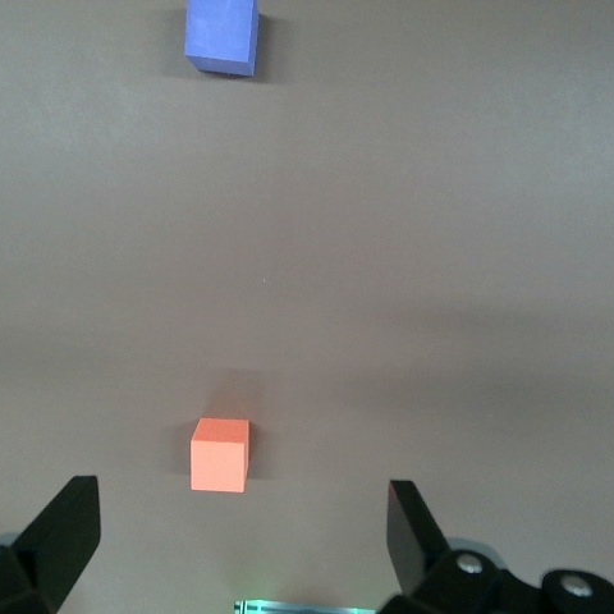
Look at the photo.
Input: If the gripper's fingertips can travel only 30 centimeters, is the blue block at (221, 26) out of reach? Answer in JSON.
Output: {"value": true}
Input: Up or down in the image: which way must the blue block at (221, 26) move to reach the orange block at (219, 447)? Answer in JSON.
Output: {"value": "down"}
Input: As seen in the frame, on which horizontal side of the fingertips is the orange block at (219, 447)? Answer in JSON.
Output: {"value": "left"}
